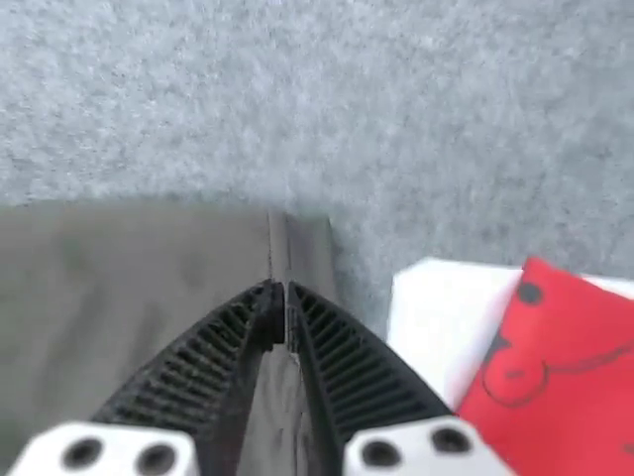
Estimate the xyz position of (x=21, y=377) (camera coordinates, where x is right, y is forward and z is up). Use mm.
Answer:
(-121, 188, -60)

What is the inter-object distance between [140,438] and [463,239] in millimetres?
161

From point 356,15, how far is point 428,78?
0.133ft

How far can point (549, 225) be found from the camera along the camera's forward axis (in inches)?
7.97

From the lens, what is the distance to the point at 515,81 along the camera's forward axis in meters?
0.196

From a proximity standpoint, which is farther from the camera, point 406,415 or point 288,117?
point 288,117

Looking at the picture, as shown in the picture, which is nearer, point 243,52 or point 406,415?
point 406,415

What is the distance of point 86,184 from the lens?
0.620ft

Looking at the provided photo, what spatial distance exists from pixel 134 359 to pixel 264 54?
0.449ft

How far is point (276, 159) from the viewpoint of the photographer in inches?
7.59

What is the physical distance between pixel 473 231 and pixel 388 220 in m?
0.038

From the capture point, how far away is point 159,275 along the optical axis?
0.608 feet

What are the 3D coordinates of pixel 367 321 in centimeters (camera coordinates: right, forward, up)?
(2.5, 20.1, -4.0)

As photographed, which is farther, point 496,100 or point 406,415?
point 496,100

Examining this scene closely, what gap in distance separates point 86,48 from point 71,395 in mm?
142

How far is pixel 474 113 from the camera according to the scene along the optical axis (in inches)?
7.72

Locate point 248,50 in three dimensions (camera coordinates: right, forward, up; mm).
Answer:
(-26, 189, 76)

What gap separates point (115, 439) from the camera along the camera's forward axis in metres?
0.074

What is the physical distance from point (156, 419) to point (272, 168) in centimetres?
12.8

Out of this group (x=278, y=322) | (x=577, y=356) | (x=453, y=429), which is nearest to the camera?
(x=453, y=429)

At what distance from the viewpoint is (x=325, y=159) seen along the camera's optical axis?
0.194 metres

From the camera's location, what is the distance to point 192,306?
18.5 cm

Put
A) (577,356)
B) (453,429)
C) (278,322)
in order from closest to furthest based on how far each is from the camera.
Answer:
(453,429) < (278,322) < (577,356)
